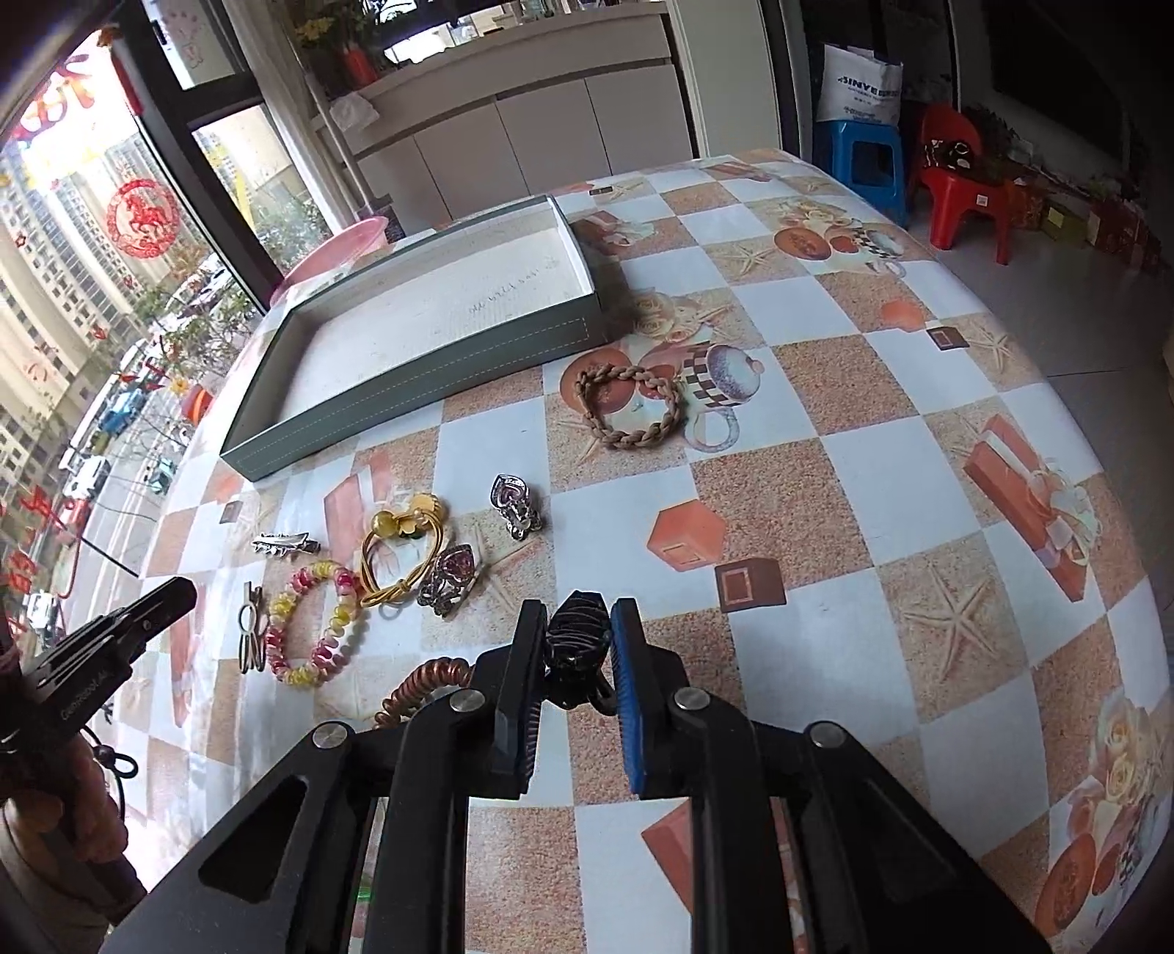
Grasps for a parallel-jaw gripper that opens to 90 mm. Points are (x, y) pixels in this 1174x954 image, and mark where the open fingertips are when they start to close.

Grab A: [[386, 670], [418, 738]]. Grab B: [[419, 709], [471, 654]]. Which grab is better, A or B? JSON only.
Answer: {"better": "A", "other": "finger_hits_object"}

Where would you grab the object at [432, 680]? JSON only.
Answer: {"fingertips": [[418, 652], [439, 725]]}

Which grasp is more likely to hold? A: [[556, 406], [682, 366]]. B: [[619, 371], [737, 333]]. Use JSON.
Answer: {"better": "A", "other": "slips"}

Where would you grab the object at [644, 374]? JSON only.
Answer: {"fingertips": [[599, 361], [646, 465]]}

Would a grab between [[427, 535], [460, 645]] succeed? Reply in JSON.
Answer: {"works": false, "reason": "blocked"}

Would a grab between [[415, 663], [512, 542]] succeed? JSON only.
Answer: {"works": false, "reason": "slips"}

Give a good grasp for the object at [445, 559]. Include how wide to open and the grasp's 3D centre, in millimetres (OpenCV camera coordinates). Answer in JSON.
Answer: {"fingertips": [[404, 638], [500, 522]], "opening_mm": 67, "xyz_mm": [-54, 35, 190]}

